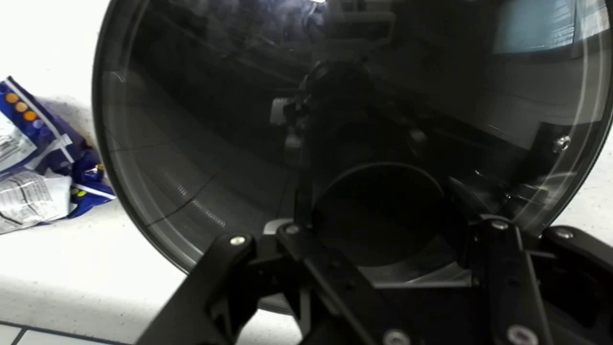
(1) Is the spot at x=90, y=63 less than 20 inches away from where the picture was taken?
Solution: Yes
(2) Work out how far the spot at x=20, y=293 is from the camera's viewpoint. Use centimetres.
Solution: About 33.2 centimetres
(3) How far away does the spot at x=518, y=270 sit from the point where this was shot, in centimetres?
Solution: About 8.9 centimetres
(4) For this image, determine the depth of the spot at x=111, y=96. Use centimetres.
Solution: About 17.8 centimetres
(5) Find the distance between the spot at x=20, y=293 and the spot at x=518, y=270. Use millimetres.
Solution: About 419 millimetres
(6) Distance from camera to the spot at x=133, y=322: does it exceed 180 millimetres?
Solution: Yes
